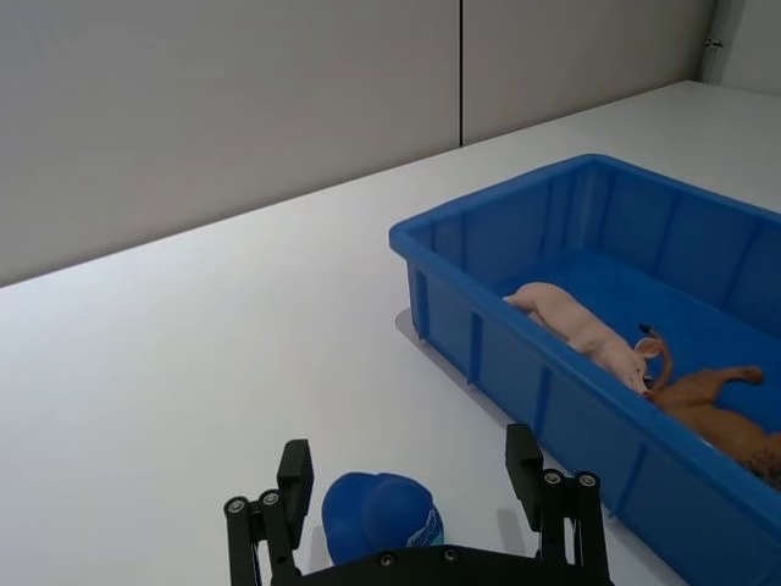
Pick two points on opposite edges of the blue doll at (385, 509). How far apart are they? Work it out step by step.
True size ~ 4.2 cm
Opposite edges: (323, 523), (433, 500)
Size in the image = sqrt((433 - 323)**2 + (523 - 500)**2) = 112 px
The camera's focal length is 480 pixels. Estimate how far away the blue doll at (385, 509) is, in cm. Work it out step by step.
Depth = focal length * true size / size in the image = 480 * 4.2 / 112 = 18.0 cm
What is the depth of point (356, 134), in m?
0.487
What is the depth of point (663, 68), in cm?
69.0
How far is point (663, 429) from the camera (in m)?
0.150
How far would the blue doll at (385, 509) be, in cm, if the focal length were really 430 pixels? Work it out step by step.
Depth = focal length * true size / size in the image = 430 * 4.2 / 112 = 16.1 cm
